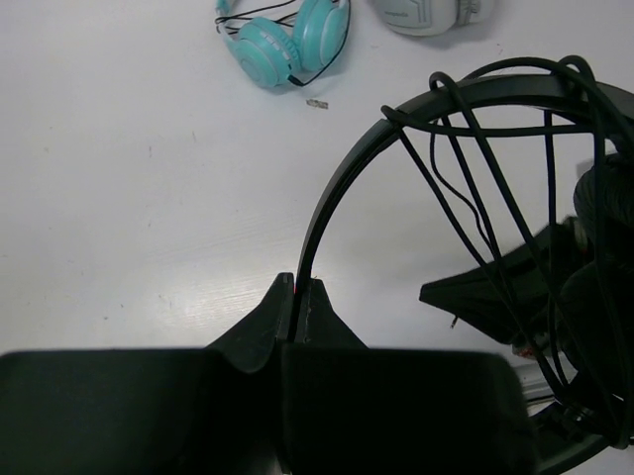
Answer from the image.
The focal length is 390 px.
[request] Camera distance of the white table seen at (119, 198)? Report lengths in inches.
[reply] Around 20.5 inches.
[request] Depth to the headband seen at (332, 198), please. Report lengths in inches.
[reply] Approximately 4.7 inches.
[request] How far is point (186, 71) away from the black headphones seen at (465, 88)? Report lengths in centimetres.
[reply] Around 53.7 centimetres, point to point.
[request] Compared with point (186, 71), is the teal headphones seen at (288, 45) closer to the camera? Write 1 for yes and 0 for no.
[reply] 1
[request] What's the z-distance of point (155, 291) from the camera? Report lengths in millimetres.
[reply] That's 497 millimetres.
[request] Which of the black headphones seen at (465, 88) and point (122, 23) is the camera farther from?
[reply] point (122, 23)
